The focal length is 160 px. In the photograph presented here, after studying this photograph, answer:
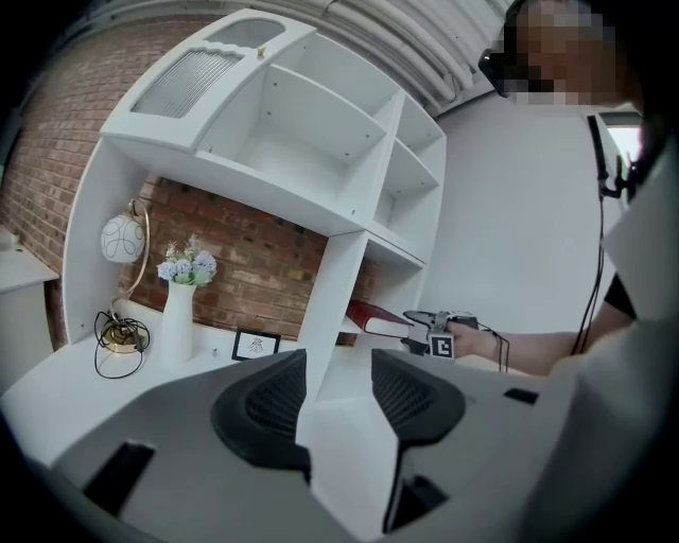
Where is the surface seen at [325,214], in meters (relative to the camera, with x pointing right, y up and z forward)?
(-0.036, 0.137, 0.377)

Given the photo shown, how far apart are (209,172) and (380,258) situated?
58.2 centimetres

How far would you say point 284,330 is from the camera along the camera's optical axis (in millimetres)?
632

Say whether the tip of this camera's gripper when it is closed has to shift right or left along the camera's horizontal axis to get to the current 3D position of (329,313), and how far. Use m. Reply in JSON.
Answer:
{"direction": "left", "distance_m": 0.037}

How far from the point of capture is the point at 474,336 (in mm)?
267

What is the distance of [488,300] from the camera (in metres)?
0.548

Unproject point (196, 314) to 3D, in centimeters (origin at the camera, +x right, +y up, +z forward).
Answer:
(-53.5, -16.3, 47.0)

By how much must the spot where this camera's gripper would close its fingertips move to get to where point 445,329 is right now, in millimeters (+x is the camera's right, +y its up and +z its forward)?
(230, -79, 204)

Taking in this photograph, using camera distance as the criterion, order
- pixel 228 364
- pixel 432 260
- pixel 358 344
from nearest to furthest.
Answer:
pixel 228 364, pixel 358 344, pixel 432 260

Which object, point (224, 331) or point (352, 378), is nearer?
point (224, 331)

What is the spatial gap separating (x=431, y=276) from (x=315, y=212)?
751mm

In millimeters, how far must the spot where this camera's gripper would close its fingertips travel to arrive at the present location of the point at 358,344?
645

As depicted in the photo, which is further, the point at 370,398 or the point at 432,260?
the point at 432,260

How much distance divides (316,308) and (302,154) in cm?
56.6

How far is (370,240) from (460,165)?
1019 millimetres

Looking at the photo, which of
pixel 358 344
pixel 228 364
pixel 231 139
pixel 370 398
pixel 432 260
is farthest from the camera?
pixel 432 260

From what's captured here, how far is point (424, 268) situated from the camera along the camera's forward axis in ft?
1.703

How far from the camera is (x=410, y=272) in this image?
56.3 centimetres

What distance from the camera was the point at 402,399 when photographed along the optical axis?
0.065 meters

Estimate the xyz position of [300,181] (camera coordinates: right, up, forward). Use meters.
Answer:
(-0.144, 0.328, 0.535)

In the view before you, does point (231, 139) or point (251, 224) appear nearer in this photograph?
point (231, 139)

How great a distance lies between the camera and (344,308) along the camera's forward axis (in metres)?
0.387

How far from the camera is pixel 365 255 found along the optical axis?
2.096 feet

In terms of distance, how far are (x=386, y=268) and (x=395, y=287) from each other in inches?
4.02

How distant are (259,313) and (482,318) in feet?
3.081

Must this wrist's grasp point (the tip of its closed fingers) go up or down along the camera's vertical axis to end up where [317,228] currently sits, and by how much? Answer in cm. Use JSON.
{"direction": "up", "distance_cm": 19.6}

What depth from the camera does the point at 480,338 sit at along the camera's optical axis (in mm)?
258
